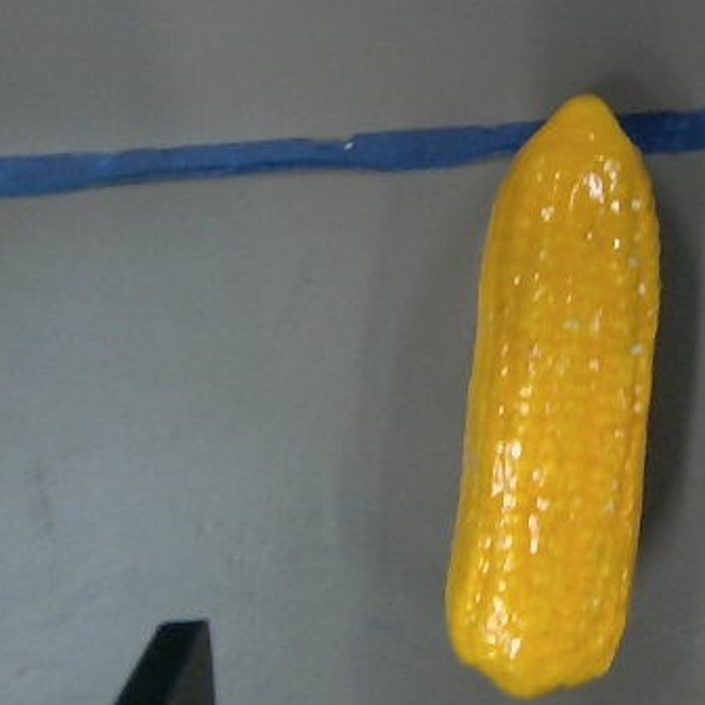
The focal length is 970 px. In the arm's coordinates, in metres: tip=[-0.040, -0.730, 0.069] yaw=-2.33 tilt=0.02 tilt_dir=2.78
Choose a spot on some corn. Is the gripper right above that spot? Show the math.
Corn: at (561, 414)
Where the gripper would land: (485, 533)
Gap right in the image: about 0.016 m
Gap up in the image: about 0.027 m
Image right, in the arm's axes = (cos(yaw), sin(yaw)) = (cos(-2.33), sin(-2.33)) = (-0.688, -0.725)
Image up, in the arm's axes = (-sin(yaw), cos(yaw)) = (0.725, -0.688)
Move = gap right * image right + gap up * image up = 0.016 * (-0.688, -0.725) + 0.027 * (0.725, -0.688) = (0.009, -0.030) m
New position = tip + move = (-0.040, -0.730) + (0.009, -0.030) = (-0.031, -0.760) m
Distance to move = sqrt(0.009^2 + (-0.030)^2) = 0.031 m
Lined up (within 0.02 m)? 0.031 >= 0.02, so no
